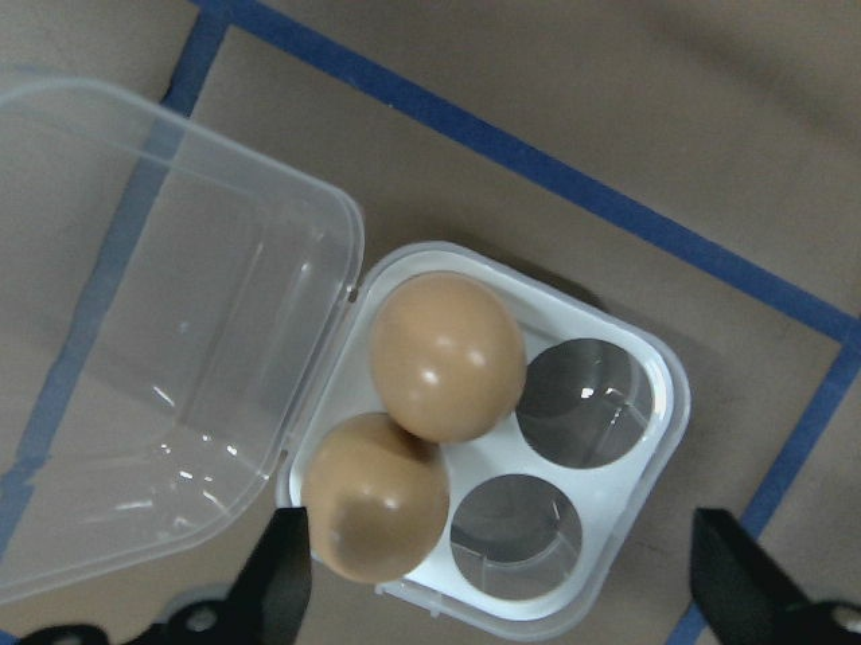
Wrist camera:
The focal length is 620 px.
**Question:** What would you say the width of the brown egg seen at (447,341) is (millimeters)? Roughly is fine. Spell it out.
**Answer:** Thirty-nine millimetres.

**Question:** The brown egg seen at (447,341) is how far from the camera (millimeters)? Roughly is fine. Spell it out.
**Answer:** One hundred forty-eight millimetres.

